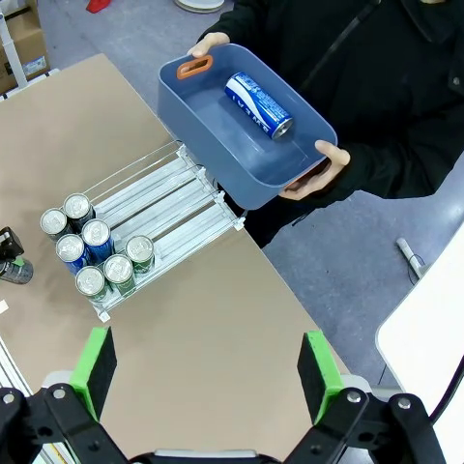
farther from camera: the blue-and-white can at <262, 108> or the rack at <160, 198>?
Options: the blue-and-white can | the rack
the rack
Jaw opening for the green can at <139, 246>?
Options: 3 centimeters | 5 centimeters | 8 centimeters | 2 centimeters
5 centimeters
